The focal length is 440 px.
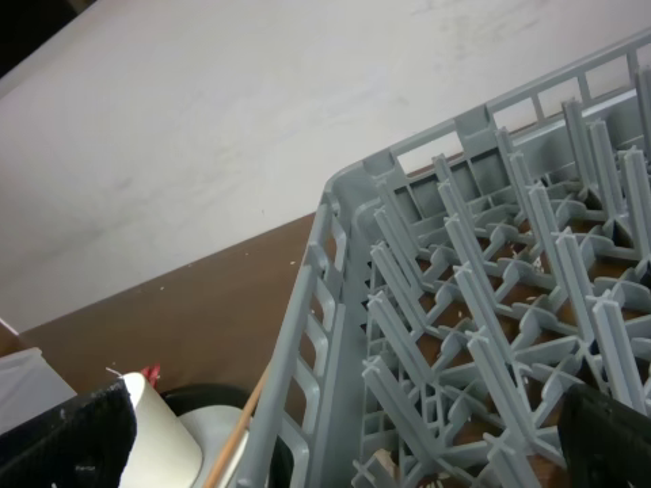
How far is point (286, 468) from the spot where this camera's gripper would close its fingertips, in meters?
0.158

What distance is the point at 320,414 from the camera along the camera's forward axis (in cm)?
25.4

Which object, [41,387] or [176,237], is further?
[176,237]

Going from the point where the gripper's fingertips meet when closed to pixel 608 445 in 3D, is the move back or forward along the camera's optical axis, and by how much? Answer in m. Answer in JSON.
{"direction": "back", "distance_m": 0.019}

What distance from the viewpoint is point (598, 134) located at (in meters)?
0.320

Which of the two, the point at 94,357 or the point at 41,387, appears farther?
the point at 94,357

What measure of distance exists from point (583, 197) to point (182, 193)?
22.40 inches

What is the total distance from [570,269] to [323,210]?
0.215 meters

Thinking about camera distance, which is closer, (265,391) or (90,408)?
(90,408)

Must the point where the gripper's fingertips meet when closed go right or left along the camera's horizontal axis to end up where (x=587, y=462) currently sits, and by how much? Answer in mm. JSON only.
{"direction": "right", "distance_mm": 47}

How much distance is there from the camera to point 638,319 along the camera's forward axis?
0.815 ft

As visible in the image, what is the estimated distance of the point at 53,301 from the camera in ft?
3.013

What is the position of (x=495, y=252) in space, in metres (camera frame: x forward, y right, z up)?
(0.371, 0.146, -0.008)

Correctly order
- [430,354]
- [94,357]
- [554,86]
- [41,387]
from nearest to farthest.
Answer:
[430,354] < [554,86] < [41,387] < [94,357]

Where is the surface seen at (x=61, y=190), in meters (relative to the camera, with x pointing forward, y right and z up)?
(0.752, -0.443, 0.090)

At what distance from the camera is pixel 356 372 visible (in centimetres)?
31.1

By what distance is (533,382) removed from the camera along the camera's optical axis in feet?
0.841

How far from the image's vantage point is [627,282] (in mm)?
263

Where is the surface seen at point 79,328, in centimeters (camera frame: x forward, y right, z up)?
(80.7, -44.4, -15.3)

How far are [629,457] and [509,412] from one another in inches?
6.38

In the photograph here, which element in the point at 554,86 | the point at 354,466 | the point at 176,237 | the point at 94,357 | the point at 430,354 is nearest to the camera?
the point at 354,466

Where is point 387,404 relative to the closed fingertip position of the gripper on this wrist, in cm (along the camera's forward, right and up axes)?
(12.8, 2.8, -4.7)

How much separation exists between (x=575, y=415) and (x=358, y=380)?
0.233 m

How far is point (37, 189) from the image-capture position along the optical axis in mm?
760

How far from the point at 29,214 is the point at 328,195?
650 millimetres

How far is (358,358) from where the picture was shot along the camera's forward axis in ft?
1.063

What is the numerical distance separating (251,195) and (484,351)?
542 millimetres
